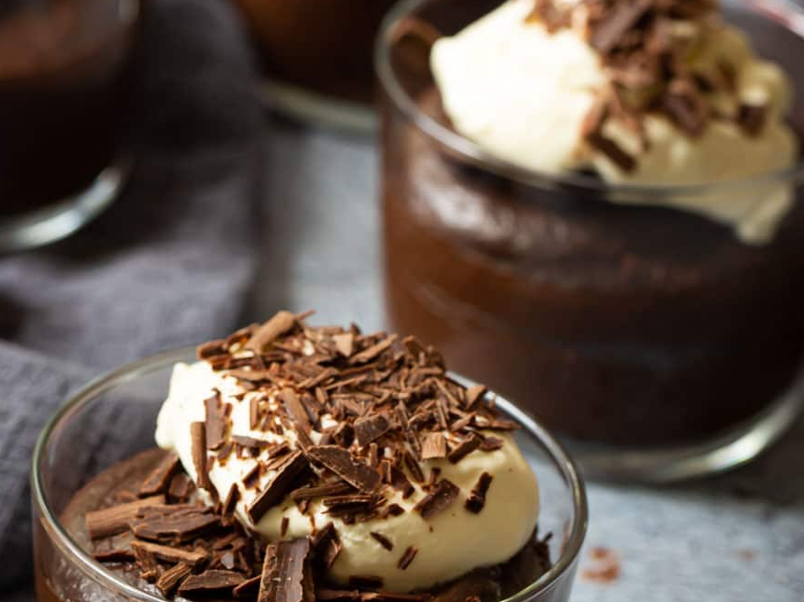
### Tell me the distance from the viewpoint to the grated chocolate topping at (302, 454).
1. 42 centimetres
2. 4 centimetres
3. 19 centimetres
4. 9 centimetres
1

